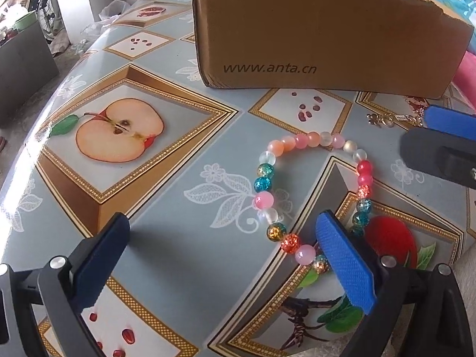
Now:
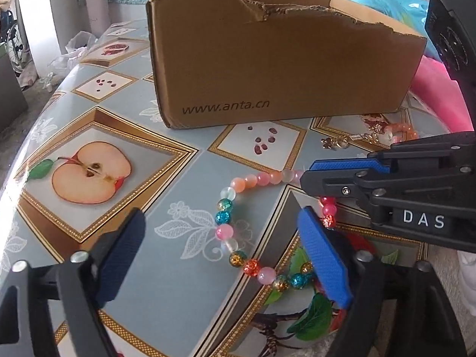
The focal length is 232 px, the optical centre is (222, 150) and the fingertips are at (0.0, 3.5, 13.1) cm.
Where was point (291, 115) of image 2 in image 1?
[337, 85]
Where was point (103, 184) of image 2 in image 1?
[132, 142]
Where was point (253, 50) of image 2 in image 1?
[303, 9]
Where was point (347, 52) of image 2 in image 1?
[398, 26]
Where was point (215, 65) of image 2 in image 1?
[262, 22]
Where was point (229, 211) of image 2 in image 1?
[270, 178]
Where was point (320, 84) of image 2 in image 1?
[369, 56]
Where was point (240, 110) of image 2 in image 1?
[285, 73]
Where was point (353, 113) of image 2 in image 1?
[398, 93]
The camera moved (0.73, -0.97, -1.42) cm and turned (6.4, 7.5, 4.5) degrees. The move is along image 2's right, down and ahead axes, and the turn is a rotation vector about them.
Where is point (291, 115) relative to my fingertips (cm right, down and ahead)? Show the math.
Same point in image 1: (337, 85)
Lens distortion: too large to triangulate
Depth ~ 22.2 cm
Right of the camera ~ 6.8 cm
Down from the camera ~ -3.5 cm
From the fingertips = (right, down, depth) - fingertips = (6.8, -3.5, 22.2) - (0.0, 3.5, 13.1) = (6.8, -7.0, 9.1) cm
Between the fingers? no
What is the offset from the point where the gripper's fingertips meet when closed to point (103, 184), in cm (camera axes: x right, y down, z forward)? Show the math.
Same point in image 1: (132, 142)
Lens distortion: too large to triangulate
Depth ~ 16.0 cm
Right of the camera ~ -9.1 cm
Down from the camera ~ 2.6 cm
From the fingertips = (right, down, depth) - fingertips = (-9.1, 2.6, 16.0) - (0.0, 3.5, 13.1) = (-9.1, -0.9, 2.9) cm
Between the fingers? no
